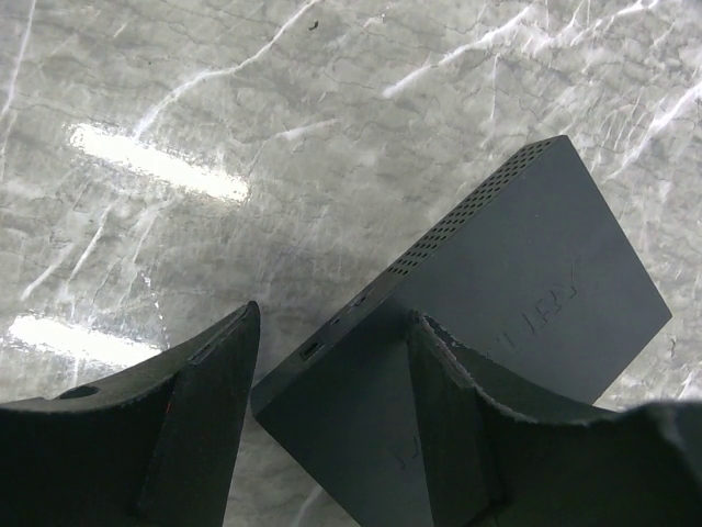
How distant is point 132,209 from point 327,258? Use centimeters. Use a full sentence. The distance separating point 327,258 and point 132,209 is roughly 7.3 centimetres.
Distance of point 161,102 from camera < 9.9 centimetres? No.
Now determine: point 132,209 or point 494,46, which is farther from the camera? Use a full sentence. Of point 132,209 and point 494,46, the one with the larger depth is point 494,46.
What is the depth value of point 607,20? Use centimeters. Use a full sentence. Along the camera's viewing axis, point 607,20 is 20.0 centimetres out.
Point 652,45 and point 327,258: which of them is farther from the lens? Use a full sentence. Comparing point 327,258 and point 652,45, the more distant object is point 652,45.
